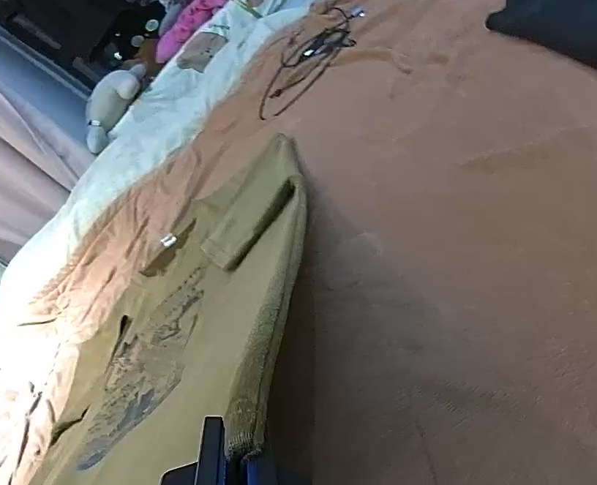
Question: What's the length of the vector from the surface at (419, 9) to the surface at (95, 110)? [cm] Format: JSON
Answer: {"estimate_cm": 154.9}

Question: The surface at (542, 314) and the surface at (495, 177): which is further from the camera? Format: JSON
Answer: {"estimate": "surface at (495, 177)"}

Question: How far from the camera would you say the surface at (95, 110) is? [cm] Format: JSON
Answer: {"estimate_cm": 176.9}

